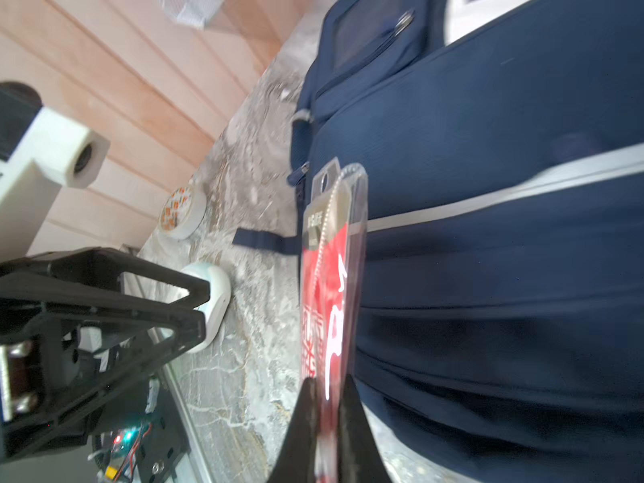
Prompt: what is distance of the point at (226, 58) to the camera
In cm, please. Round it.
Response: about 52 cm

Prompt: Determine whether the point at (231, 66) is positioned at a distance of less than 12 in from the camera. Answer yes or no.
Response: no

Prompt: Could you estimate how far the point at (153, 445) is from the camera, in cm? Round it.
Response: about 33 cm

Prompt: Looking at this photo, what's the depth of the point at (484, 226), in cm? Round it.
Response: about 13 cm

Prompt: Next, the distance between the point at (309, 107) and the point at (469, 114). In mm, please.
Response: about 194 mm

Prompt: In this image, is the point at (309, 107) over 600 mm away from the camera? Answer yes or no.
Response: no

